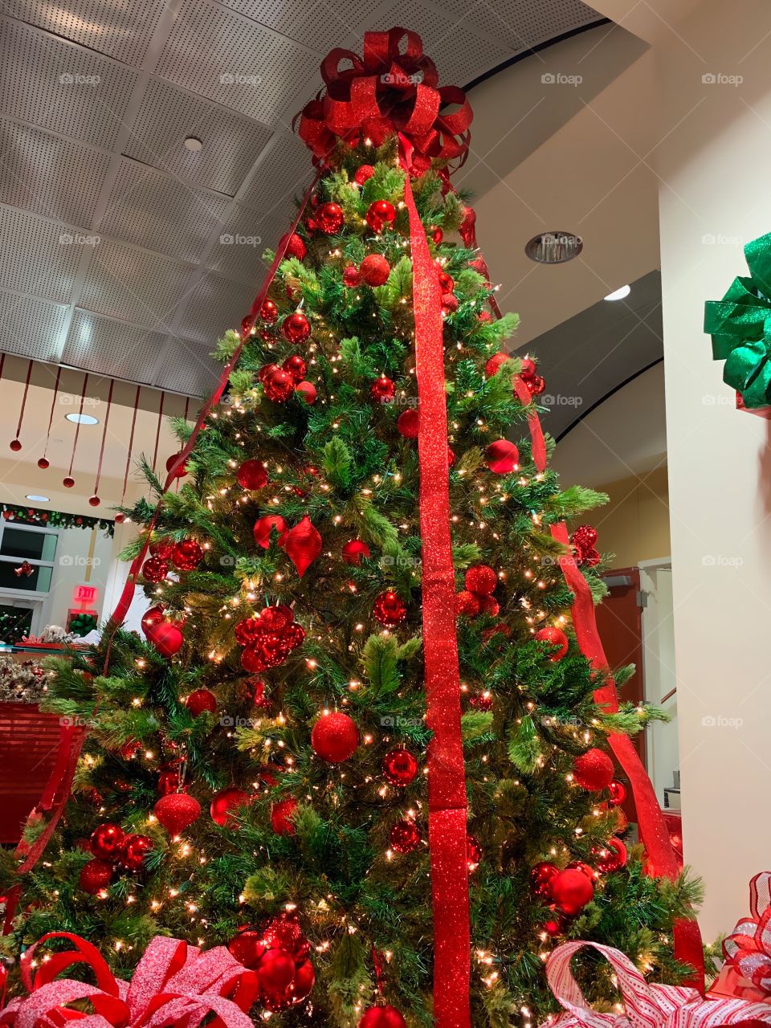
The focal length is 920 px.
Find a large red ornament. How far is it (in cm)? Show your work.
Location: (301, 545)
Edges: (300, 577), (307, 514)
Size in pixels = sqrt((307 - 300)^2 + (577 - 514)^2) = 63 px
Real size: about 14.0 cm
Depth = focal length * real size / size in pixels = 920 * 14.0 / 63 = 204.4 cm
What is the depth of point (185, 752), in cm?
208.2
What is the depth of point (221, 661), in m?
2.20
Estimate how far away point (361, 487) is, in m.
2.10
